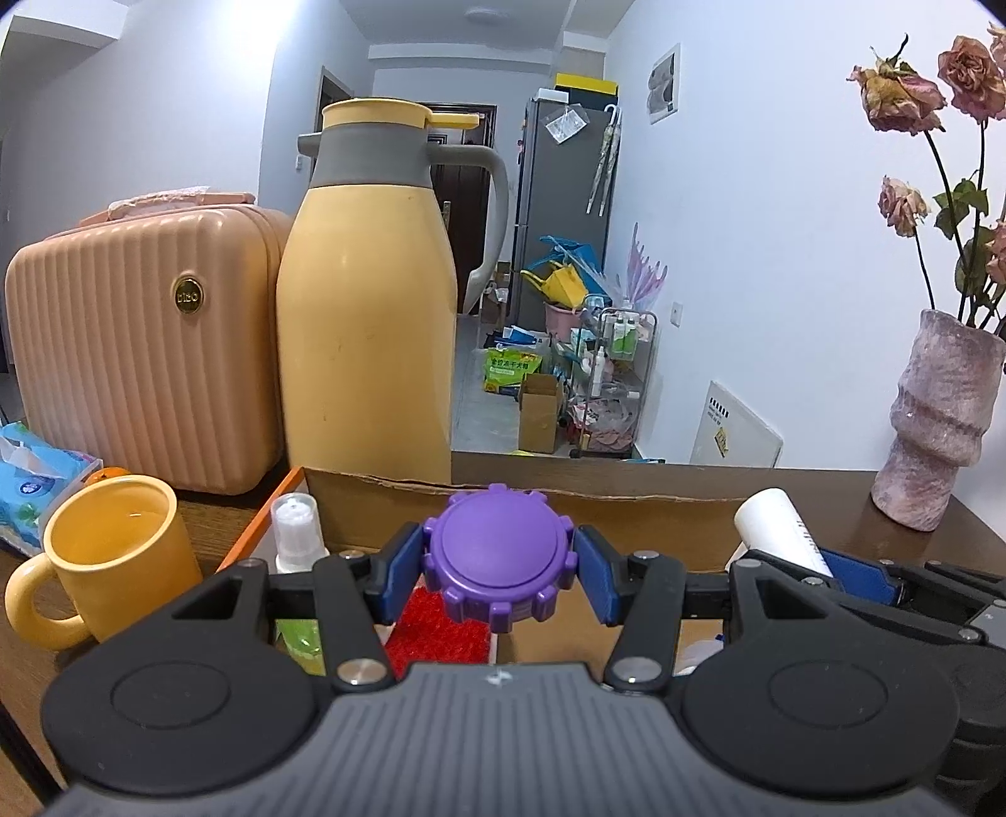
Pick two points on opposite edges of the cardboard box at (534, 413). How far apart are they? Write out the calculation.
Actual span ≈ 16.5 cm
Endpoints: (519, 413), (558, 414)
Apparent span = sqrt((558 - 519)^2 + (414 - 413)^2) = 39 px
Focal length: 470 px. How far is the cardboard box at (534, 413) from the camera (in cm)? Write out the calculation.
Distance from the camera = focal length * actual span / apparent span = 470 * 16.5 / 39 = 198.8 cm
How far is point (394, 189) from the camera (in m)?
0.28
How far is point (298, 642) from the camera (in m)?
0.16
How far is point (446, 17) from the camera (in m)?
2.72
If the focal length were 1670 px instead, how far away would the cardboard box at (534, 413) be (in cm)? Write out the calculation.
Distance from the camera = focal length * actual span / apparent span = 1670 * 16.5 / 39 = 706.5 cm
